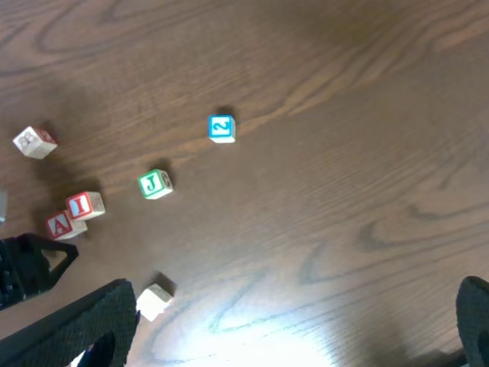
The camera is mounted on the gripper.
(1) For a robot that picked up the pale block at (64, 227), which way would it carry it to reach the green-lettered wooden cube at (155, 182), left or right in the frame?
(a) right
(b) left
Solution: (a)
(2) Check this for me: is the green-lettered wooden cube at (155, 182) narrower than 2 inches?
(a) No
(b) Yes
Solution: (b)
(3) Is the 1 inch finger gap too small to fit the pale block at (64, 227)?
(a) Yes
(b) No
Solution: (a)
